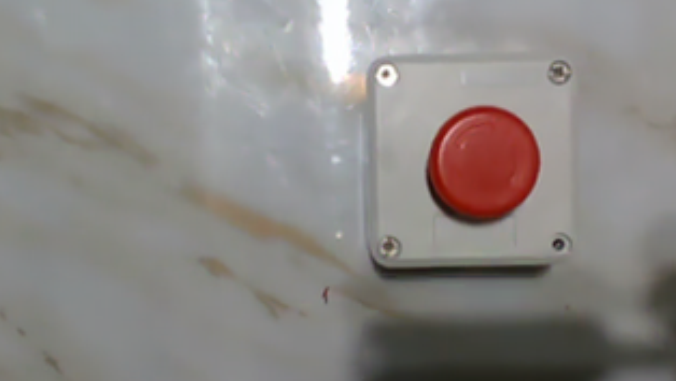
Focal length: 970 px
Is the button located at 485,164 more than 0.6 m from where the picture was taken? no
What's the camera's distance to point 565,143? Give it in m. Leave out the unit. 0.32
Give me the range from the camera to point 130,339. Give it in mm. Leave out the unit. 400
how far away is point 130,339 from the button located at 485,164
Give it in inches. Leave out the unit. 7
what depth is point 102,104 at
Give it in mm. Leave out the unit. 399
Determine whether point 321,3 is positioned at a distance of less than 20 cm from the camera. no
